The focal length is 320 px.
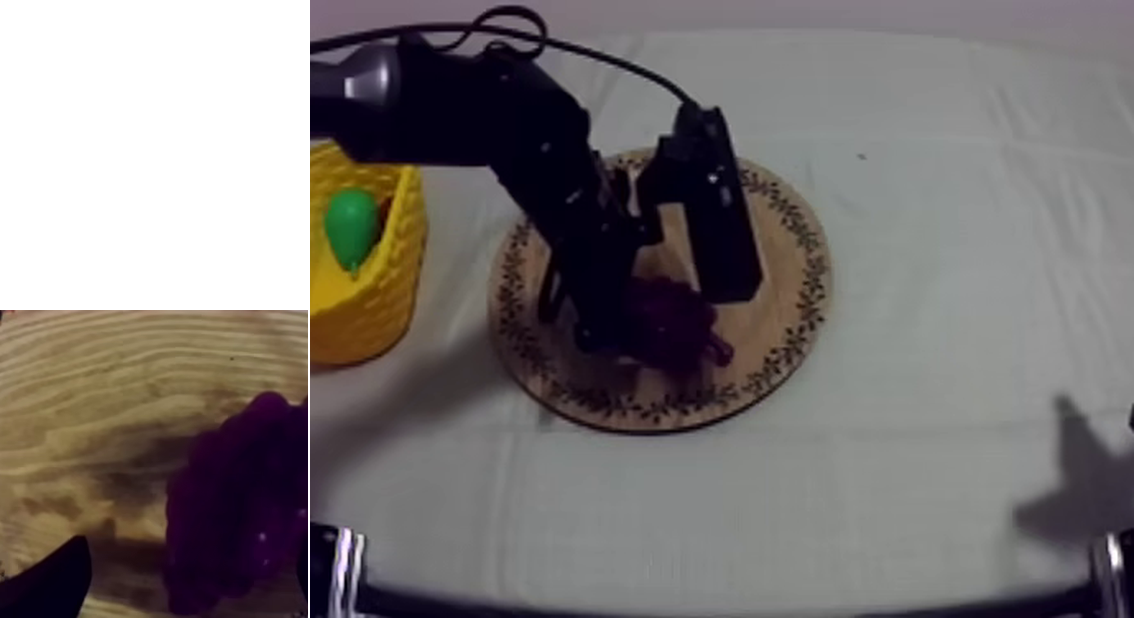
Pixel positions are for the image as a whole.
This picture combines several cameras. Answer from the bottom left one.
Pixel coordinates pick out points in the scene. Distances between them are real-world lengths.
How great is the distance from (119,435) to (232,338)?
3.28 inches

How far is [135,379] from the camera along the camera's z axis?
171mm

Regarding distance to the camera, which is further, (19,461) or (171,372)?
(19,461)

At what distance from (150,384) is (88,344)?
0.147 feet

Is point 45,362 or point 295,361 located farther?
point 45,362

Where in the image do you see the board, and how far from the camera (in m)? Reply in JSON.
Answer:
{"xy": [77, 409], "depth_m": 0.187}

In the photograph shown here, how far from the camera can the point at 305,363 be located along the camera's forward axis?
142 millimetres

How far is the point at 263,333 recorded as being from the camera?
0.474 ft

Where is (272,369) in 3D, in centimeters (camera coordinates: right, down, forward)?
(5.9, -4.9, 14.8)

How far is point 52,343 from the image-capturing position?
179 mm

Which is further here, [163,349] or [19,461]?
[19,461]

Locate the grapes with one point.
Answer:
(257,499)

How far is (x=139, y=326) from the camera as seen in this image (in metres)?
0.162

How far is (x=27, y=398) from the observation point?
19.5 cm

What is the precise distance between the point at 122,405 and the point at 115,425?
0.50 inches

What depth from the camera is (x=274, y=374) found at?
149 millimetres

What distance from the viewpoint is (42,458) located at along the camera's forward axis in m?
0.204

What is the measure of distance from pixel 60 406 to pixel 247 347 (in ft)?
0.377

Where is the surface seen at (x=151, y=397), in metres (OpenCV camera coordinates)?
(-0.001, -0.036, 0.171)
